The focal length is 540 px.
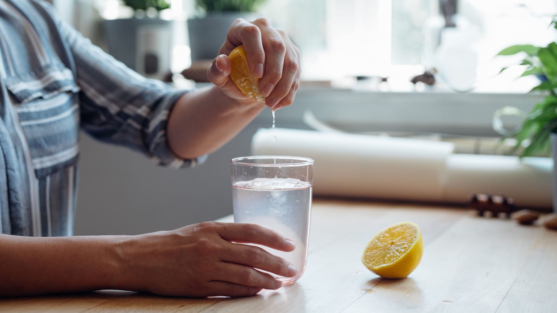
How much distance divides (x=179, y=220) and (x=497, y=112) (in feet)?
3.94

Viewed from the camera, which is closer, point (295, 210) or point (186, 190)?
point (295, 210)

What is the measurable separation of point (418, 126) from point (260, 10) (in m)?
0.91

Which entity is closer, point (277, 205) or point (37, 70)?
point (277, 205)

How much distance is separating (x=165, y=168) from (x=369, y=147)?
97 cm

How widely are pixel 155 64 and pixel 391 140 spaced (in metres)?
1.10

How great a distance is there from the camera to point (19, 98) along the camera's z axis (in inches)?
42.0

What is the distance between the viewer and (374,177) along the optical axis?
4.35ft

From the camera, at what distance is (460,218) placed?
1175 millimetres

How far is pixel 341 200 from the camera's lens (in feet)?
4.51

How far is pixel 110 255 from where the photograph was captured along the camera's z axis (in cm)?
67

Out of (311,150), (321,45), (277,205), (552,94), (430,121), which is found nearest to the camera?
(277,205)

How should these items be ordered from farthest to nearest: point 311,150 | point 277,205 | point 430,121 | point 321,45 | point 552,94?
point 321,45
point 430,121
point 311,150
point 552,94
point 277,205

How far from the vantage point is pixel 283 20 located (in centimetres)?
234

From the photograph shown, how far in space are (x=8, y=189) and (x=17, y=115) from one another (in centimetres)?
15

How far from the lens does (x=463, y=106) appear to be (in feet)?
5.56

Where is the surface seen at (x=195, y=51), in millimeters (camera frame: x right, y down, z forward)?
(-318, -406, 2084)

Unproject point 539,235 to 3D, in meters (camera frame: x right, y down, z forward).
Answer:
(0.49, 0.15, 1.02)

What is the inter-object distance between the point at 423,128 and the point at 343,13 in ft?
2.19

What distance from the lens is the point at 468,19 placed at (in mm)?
1991

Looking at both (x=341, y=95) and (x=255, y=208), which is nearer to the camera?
(x=255, y=208)

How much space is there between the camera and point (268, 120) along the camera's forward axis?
6.44 ft

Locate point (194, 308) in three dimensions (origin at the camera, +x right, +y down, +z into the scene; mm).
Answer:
(-96, 175, 623)
